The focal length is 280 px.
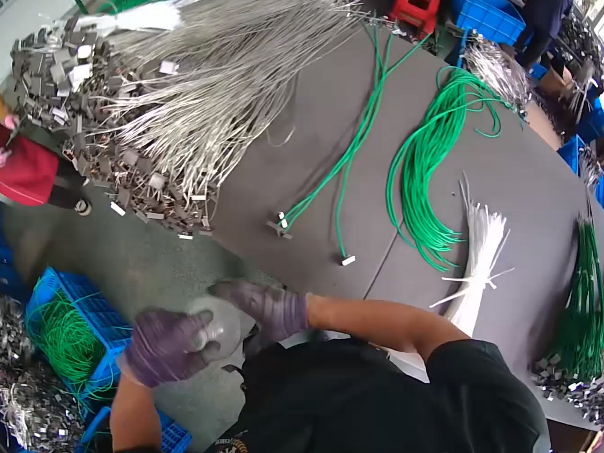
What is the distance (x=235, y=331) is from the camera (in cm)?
39.0

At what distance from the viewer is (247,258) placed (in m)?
0.71

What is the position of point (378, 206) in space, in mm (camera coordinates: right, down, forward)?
(196, -50, 693)

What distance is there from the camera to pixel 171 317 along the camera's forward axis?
0.906 feet

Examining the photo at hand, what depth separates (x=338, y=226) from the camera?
2.158ft

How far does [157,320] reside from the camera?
0.27m

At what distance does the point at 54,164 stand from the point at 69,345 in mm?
919

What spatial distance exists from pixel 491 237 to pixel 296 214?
21.02 inches

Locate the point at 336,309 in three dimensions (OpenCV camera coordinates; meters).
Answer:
(0.054, 0.129, 0.416)

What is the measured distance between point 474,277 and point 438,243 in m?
0.14

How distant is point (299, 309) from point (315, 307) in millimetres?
28

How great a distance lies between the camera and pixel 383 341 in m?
0.39

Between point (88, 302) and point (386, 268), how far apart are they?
140.0 cm

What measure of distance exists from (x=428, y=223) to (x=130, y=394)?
2.347 feet

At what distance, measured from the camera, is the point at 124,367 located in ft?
0.85

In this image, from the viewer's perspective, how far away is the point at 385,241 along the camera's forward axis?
2.179 feet

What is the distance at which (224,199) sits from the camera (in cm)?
71.4

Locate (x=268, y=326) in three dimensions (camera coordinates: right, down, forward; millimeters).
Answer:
(-50, 154, 408)
